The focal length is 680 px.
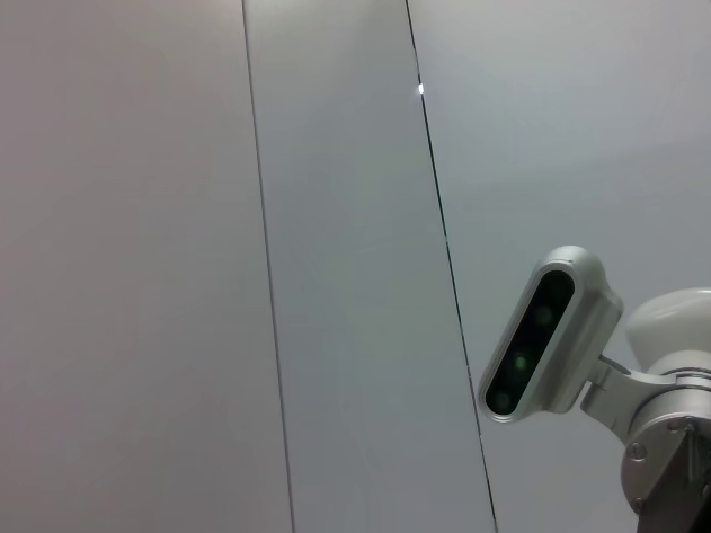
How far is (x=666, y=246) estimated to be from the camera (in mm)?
651

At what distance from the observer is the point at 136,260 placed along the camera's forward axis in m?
0.508

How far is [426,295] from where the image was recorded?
27.43 inches

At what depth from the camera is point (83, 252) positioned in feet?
1.542

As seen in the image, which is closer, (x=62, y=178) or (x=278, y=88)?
(x=62, y=178)

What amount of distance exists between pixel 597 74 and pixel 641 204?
0.143 metres

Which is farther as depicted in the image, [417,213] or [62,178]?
[417,213]

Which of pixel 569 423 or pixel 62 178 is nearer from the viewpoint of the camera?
pixel 62 178

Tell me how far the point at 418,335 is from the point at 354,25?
35.0cm

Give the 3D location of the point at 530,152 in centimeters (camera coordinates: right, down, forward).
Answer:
(18.0, -11.8, 71.6)

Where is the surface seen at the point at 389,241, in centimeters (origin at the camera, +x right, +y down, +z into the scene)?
(3.5, -2.6, 71.2)

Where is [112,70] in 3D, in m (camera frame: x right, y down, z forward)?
(-0.190, -0.153, 0.539)

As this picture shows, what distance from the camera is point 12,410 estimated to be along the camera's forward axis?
0.406 m

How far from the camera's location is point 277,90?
75.6 centimetres

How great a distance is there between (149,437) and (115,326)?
81 millimetres

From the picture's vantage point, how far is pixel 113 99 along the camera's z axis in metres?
0.532

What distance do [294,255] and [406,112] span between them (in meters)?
0.195

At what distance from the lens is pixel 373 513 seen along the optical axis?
2.166 feet

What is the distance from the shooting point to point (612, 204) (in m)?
0.676

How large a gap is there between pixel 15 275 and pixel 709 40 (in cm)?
63.4

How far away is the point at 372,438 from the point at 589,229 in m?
0.296
